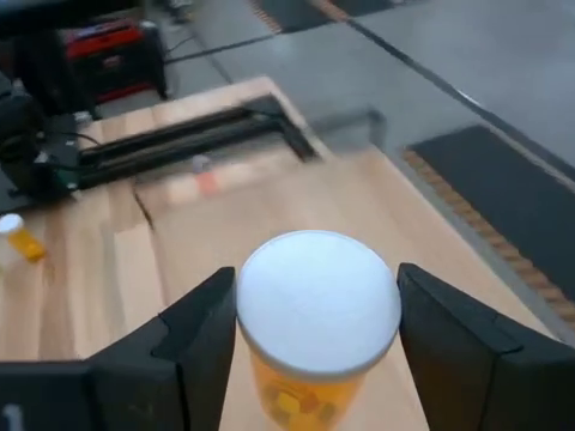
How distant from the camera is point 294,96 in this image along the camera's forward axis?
2.314 m

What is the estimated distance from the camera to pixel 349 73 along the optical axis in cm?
249.5

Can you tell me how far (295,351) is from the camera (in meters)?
0.094

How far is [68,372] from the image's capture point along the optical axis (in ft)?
0.112

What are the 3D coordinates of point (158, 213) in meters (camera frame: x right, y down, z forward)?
(-0.100, -0.001, 0.298)

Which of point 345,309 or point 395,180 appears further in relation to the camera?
point 395,180

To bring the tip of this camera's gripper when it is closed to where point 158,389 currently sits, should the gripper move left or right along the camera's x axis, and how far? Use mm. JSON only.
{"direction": "left", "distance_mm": 25}

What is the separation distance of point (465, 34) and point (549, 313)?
7.413ft

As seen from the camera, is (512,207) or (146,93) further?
(146,93)

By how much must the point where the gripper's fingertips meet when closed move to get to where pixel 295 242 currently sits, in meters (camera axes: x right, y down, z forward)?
(-0.005, -0.011, 0.005)

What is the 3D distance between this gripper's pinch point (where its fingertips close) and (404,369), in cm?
12.8

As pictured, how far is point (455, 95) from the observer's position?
2.278 metres

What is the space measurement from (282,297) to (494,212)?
1.717 metres

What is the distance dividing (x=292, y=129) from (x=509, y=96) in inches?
83.24

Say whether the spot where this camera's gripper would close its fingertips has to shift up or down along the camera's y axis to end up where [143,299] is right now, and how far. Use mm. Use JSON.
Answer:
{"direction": "down", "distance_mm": 73}

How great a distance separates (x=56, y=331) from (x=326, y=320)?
1.318ft

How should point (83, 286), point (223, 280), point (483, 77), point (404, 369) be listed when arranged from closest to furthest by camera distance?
point (223, 280)
point (404, 369)
point (83, 286)
point (483, 77)

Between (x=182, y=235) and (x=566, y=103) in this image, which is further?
(x=566, y=103)

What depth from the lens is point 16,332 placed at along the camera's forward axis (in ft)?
1.304

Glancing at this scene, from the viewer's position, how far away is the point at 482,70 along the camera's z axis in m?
2.429

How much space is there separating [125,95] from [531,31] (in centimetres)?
278.8

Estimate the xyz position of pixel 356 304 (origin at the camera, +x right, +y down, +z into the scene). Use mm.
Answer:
(18, 23, 101)

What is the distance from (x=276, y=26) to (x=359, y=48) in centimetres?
74.1

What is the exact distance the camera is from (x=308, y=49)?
2.773 metres

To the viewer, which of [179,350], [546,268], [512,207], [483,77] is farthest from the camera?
[483,77]

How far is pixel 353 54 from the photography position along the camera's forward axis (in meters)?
2.678

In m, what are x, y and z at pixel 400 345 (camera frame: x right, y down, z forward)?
(0.062, 0.071, 0.214)
